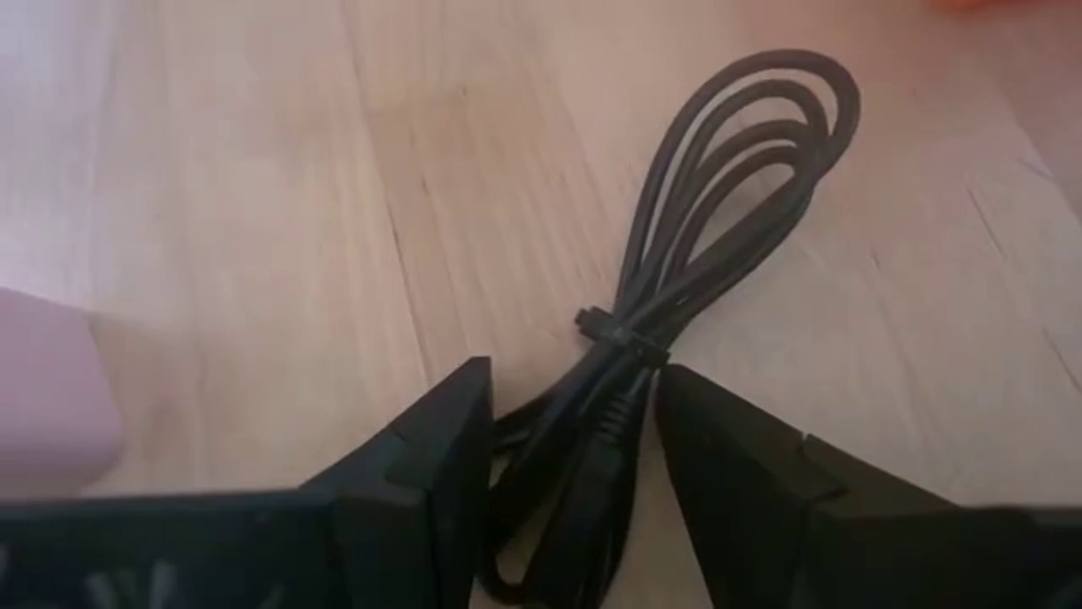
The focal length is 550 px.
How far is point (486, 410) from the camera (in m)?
0.089
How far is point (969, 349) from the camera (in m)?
0.097
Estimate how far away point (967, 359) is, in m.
0.096
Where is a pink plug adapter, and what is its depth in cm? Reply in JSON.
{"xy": [61, 430], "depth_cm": 9.1}
